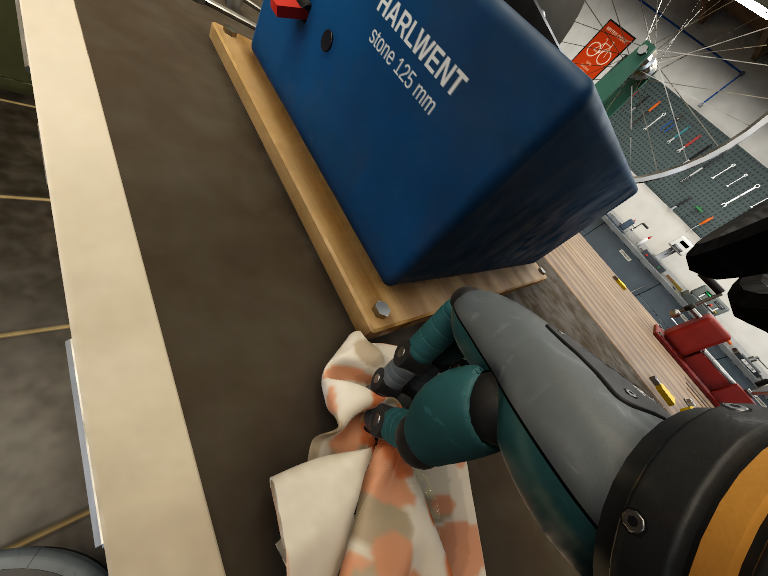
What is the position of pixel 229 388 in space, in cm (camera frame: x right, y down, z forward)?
(-7.9, 5.2, 15.1)

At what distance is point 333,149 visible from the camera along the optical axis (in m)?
0.26

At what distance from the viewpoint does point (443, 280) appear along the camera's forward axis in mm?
303

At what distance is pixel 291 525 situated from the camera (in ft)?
0.38

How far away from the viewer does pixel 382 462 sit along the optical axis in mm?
150

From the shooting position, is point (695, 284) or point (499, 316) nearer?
point (499, 316)

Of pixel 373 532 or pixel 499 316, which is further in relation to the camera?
pixel 373 532

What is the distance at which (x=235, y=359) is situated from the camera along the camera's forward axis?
16.0 centimetres

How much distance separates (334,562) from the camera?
12.1 cm

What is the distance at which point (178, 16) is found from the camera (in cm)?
32.7

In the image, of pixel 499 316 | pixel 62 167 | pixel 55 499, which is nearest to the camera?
pixel 499 316

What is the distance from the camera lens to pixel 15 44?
3.316 feet

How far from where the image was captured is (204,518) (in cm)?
11.9

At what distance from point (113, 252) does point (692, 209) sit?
14.526 ft

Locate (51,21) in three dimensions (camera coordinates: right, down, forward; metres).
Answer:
(-0.246, -0.197, 0.218)

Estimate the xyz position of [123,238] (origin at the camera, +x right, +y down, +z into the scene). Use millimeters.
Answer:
(-143, -27, 161)

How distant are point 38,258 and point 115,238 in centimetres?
112.9

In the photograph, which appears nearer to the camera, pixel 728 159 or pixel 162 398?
pixel 162 398

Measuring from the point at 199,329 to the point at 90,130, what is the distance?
15.2 centimetres

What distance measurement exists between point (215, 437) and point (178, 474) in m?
0.02

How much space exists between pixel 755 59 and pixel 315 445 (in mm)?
4681

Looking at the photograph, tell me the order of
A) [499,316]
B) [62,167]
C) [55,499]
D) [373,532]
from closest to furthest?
[499,316], [373,532], [62,167], [55,499]
